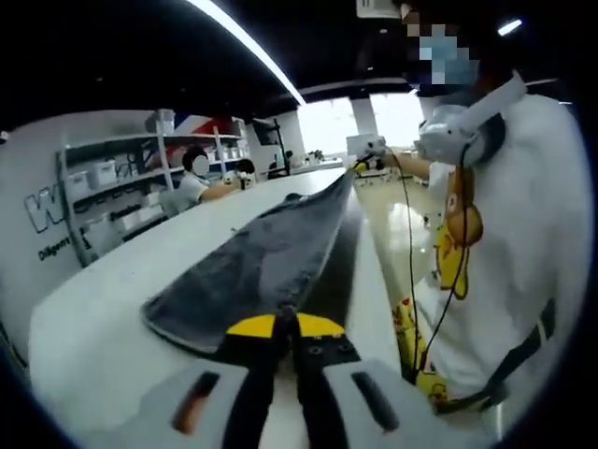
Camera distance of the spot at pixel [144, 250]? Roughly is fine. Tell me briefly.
Around 0.6 m.
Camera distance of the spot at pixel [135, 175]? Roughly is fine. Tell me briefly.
Around 2.2 m.
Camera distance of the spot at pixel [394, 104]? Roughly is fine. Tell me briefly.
Around 4.8 m.
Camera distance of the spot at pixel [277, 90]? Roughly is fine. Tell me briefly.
Around 4.4 m.
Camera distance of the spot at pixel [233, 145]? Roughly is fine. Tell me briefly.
Around 4.9 m.
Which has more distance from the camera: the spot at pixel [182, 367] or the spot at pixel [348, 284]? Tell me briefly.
The spot at pixel [348, 284] is deeper.
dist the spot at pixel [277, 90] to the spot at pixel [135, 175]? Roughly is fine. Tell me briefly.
Approximately 4.1 m.
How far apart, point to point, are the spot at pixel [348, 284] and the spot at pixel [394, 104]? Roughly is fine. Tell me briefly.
The distance is about 6.7 m.
